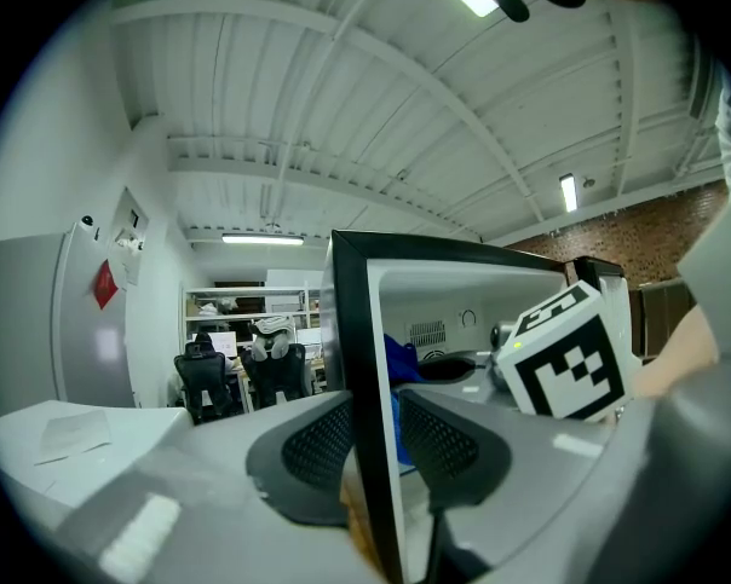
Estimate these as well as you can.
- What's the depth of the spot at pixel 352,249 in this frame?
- Approximately 0.12 meters
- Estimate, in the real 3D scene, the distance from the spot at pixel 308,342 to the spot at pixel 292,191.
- Approximately 2.10 meters
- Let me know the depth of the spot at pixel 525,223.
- Approximately 3.03 meters
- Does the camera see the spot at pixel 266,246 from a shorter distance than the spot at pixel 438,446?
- No
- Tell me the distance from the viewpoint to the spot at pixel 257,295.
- Approximately 3.03 meters
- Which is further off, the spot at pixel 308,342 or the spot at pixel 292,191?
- The spot at pixel 308,342
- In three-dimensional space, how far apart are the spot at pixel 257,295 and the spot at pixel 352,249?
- Approximately 3.50 meters
